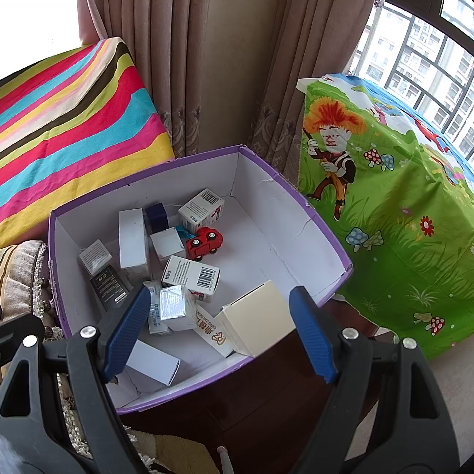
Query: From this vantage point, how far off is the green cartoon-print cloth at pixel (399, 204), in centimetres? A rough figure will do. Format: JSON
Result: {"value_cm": 32}
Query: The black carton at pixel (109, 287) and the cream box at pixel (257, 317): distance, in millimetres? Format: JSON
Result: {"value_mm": 181}
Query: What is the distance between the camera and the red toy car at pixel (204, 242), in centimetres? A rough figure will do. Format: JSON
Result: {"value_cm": 32}
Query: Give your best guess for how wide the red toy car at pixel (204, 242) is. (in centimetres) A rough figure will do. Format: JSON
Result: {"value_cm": 4}
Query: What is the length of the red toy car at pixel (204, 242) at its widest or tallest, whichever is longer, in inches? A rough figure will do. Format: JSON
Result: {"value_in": 2}
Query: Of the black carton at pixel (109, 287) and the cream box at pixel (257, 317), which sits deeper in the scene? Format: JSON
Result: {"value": "black carton"}
